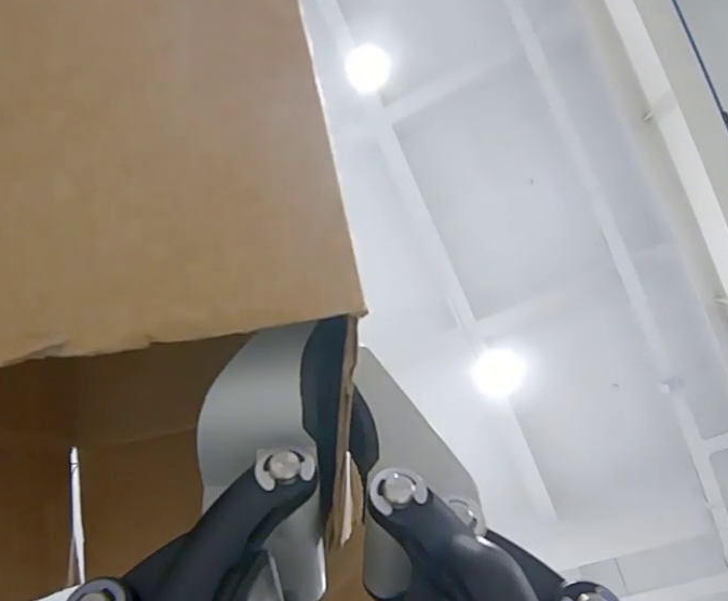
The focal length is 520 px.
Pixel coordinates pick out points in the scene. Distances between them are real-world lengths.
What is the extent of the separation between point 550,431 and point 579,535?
1.046 metres

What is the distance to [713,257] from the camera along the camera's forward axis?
4.483 meters

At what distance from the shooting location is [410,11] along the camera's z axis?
4.952m

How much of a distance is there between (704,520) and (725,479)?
422 mm

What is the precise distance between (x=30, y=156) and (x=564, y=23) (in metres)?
5.534

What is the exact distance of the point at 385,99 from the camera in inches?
198.19

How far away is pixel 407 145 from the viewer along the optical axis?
16.542ft

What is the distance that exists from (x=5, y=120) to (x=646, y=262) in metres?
5.232

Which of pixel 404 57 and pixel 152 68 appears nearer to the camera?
pixel 152 68

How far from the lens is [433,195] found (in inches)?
197.48

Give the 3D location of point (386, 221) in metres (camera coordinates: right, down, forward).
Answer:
(0.212, -0.756, 5.112)

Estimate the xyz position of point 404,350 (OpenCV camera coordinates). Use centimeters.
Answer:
(40.0, 50.0, 512.6)

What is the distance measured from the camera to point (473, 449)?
16.435 ft

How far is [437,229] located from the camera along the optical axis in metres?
5.020

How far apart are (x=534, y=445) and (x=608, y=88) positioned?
128.46 inches

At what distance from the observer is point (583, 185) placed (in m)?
4.742

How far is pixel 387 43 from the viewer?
500.4 cm

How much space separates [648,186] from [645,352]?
57.28 inches

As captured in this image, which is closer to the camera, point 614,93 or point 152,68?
point 152,68

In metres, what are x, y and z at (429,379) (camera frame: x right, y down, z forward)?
(0.643, 0.783, 5.086)

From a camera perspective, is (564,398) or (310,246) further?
(564,398)
